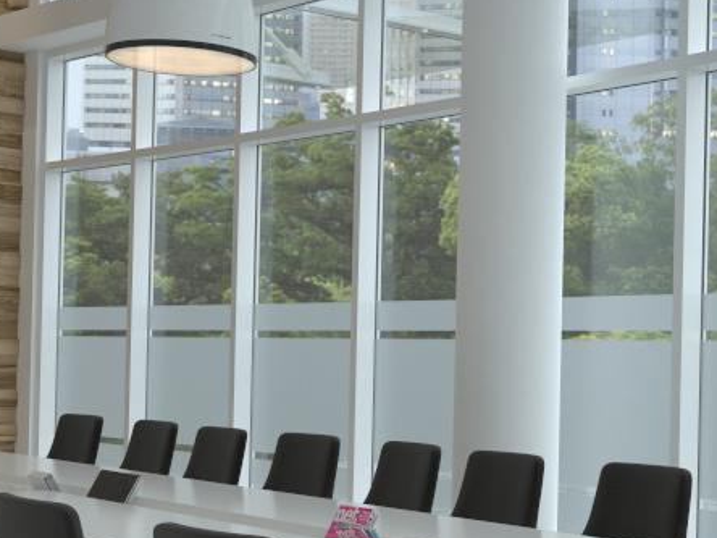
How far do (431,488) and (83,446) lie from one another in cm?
336

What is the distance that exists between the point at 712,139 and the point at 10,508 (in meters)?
5.45

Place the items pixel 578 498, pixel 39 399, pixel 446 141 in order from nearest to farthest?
pixel 578 498
pixel 446 141
pixel 39 399

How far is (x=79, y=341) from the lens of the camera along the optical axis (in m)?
14.2

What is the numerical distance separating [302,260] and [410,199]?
1376mm

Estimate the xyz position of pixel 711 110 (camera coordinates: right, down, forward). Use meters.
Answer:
(2.09, -0.94, 8.38)

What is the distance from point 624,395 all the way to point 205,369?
15.8 feet

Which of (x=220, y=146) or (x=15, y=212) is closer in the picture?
(x=220, y=146)

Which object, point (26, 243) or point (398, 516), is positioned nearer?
point (398, 516)

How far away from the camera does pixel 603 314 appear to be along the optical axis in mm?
8996

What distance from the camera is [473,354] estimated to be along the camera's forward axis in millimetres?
8598

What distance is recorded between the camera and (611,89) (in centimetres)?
906

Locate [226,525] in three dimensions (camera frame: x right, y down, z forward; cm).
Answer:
(-49, 96, 539)

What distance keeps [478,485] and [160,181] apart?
754 cm

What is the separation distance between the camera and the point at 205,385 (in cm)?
1259

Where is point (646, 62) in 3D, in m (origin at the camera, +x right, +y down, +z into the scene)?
(1.79, -1.29, 8.83)

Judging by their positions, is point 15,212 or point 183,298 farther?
point 15,212

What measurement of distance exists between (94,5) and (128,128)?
116 centimetres

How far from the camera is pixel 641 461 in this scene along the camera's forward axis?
865cm

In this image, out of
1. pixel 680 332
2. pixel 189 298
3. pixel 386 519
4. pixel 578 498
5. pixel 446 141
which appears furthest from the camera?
pixel 189 298

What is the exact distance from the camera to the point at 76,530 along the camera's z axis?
3896 mm

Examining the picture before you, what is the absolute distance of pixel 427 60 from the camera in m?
10.6

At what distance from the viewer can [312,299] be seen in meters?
11.5
